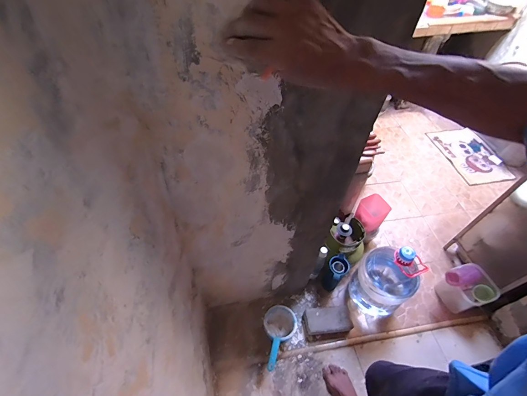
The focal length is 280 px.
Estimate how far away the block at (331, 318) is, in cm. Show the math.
Edges: (303, 322), (350, 318)
True size ≈ 22.3 cm
Apparent size = sqrt((350 - 303)^2 + (322 - 318)^2) = 47 px
Depth = focal length * true size / apparent size = 280 * 22.3 / 47 = 132.9 cm
